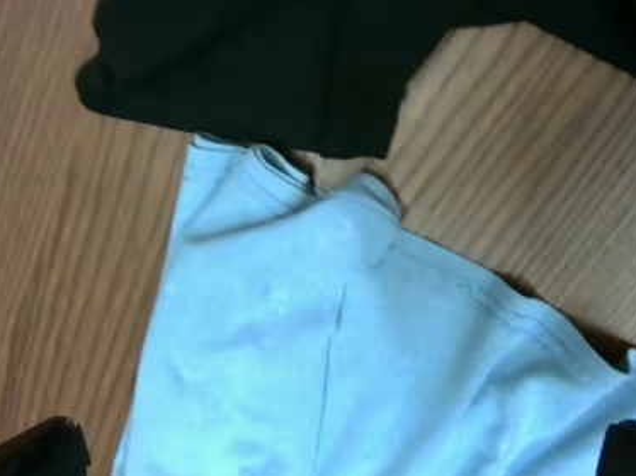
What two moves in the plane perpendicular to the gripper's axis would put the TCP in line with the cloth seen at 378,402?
You'd move 1.7cm right and 11.7cm down.
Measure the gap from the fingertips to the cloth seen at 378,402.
Distance is 19.1cm.
